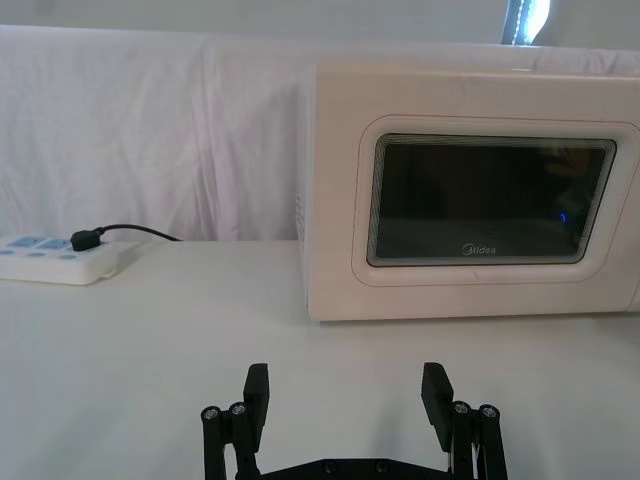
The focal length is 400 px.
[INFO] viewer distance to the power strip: 47 cm.
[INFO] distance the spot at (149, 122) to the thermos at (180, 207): Not in this picture.
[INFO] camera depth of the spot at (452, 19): 83 cm.
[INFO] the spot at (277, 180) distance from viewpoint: 67 cm.
